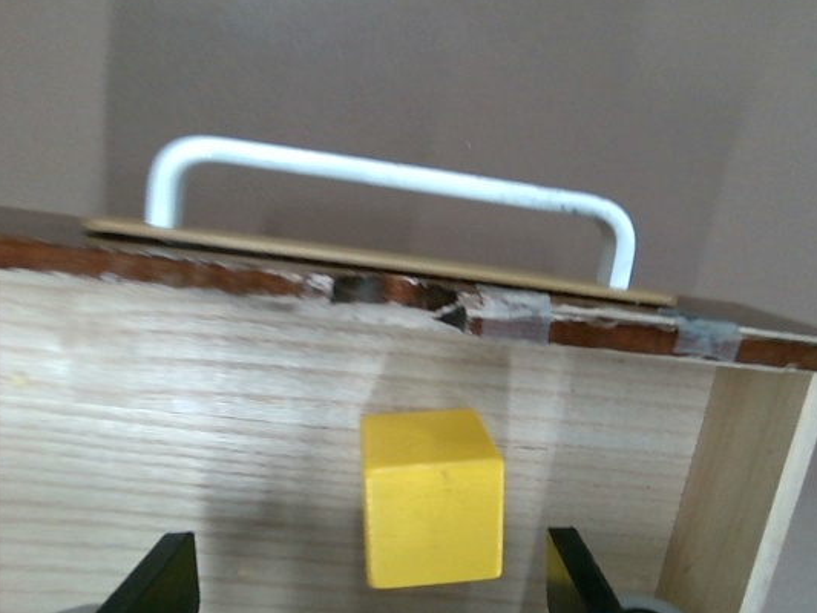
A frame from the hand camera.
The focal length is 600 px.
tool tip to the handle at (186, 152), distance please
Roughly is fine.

0.13m

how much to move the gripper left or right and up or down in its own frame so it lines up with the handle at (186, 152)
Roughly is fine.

0.06m left / 0.11m up

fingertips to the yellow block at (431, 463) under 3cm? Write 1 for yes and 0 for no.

0

